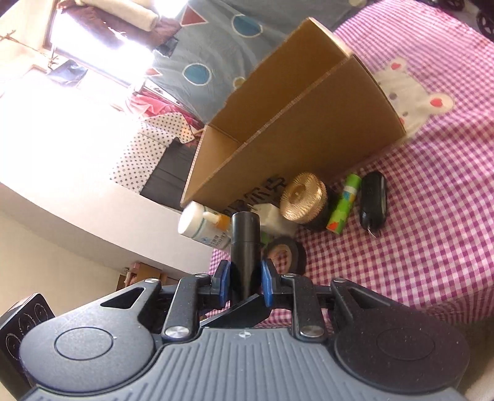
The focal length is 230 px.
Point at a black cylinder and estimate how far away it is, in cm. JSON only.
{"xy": [246, 229], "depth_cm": 13.3}
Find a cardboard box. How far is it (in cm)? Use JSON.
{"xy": [311, 109], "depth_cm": 18.1}
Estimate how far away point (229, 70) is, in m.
1.397
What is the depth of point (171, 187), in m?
1.201
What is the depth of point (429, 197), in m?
0.148
